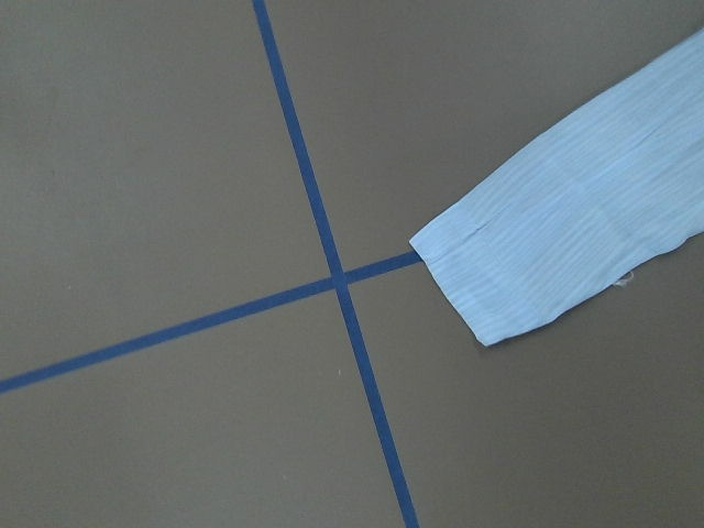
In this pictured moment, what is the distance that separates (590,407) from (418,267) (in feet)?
0.536

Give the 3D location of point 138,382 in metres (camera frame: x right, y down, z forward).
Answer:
(-0.174, 0.094, 0.415)

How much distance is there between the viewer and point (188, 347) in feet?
1.356

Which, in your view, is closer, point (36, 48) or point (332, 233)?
point (332, 233)

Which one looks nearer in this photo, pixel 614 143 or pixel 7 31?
pixel 614 143

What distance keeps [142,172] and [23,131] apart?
0.117 m

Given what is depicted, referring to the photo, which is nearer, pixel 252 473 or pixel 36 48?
pixel 252 473

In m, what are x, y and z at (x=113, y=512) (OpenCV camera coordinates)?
(-0.192, 0.197, 0.410)

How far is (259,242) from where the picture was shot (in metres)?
0.414

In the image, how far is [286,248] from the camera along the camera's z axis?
41.2 cm

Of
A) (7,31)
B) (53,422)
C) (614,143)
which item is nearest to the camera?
(614,143)

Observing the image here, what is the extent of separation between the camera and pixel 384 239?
1.327 feet

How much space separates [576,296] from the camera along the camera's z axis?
384 millimetres

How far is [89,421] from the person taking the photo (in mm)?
417

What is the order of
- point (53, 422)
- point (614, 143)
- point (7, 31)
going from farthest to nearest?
1. point (7, 31)
2. point (53, 422)
3. point (614, 143)

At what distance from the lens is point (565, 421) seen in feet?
1.246

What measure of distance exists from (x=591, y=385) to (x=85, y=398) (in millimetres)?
399

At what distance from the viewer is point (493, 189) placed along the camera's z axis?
1.304 ft

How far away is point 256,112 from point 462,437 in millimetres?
305

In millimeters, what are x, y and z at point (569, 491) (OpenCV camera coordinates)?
(159, 165, 376)

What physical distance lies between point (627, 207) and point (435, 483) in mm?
254

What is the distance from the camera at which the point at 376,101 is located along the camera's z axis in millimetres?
413

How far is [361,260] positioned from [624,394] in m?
0.219
